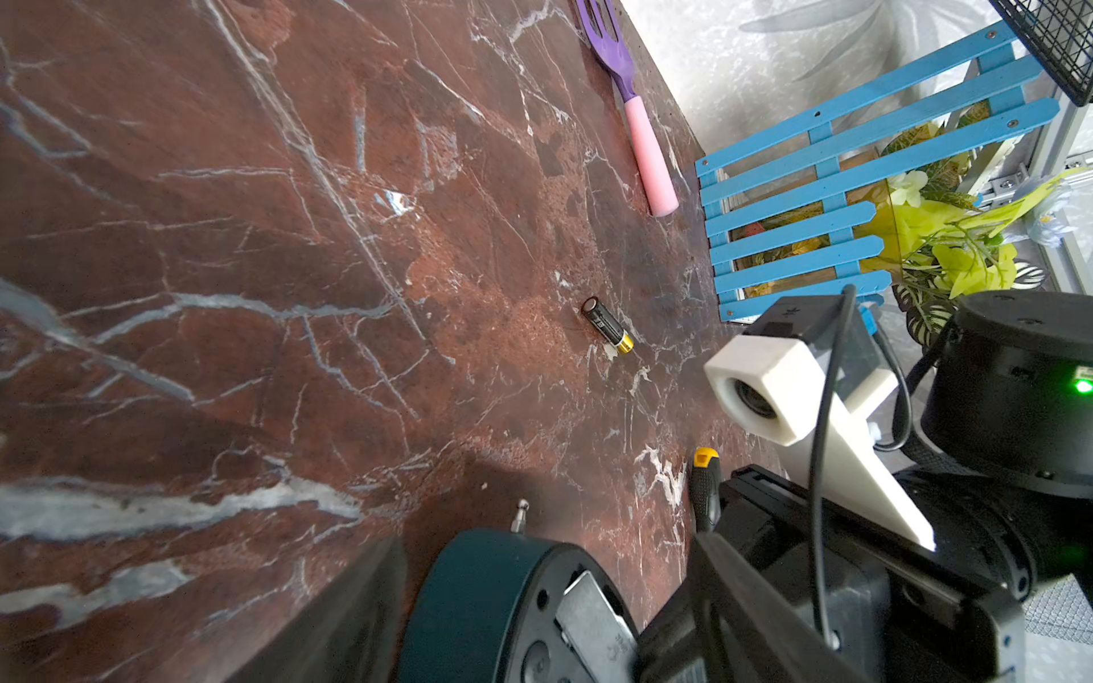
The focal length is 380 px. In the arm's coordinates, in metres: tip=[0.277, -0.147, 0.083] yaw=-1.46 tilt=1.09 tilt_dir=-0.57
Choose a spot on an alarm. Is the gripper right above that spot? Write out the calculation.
Alarm: pixel (472, 596)
Going straight down, the gripper lands at: (390, 527)
Error right in the image ≈ 0.014 m
Error up in the image ≈ -0.019 m
Image right, in the arm's axes = (cos(yaw), sin(yaw)) = (cos(-1.46), sin(-1.46)) = (0.111, -0.994)
Image up, in the arm's axes = (-sin(yaw), cos(yaw)) = (0.994, 0.111)
Move = error right * image right + error up * image up = 0.014 * (0.111, -0.994) + (-0.019) * (0.994, 0.111) = (-0.017, -0.016) m
Goal = tip + move = (0.277, -0.147) + (-0.017, -0.016) = (0.260, -0.163) m
Distance to move = sqrt((-0.017)^2 + (-0.016)^2) = 0.023 m
Lined up (within 0.02 m)? 0.023 >= 0.02, so no
